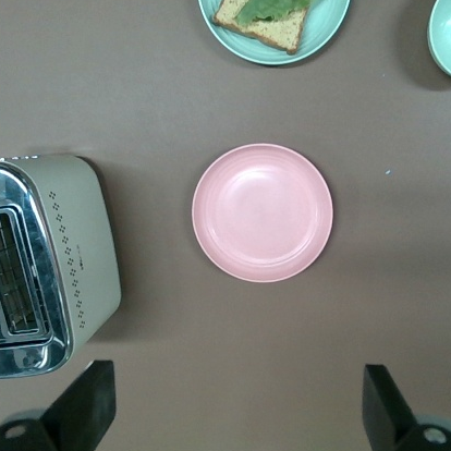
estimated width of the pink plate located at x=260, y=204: 7.9 in
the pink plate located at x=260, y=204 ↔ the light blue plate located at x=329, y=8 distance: 10.9 in
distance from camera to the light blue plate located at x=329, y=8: 21.6 in
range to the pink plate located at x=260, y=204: 24.2 in
